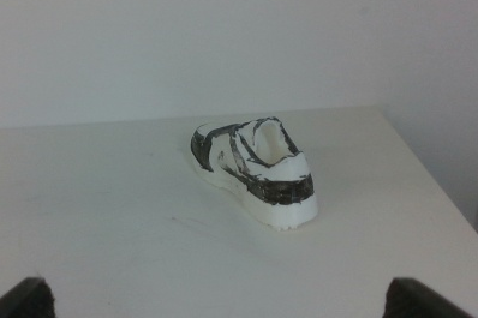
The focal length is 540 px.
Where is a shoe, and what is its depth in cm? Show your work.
Position in the image: (251, 162)
Endpoints: (244, 123), (262, 221)
Size in pixels = √((262 − 244)² + (221 − 123)²) = 100 px
True size ≈ 8.4 cm
Distance from the camera = focal length × true size ÷ size in pixels = 540 × 8.4 ÷ 100 = 45.4 cm
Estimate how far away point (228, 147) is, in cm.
46.3
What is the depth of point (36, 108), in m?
0.65
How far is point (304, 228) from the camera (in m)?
0.44
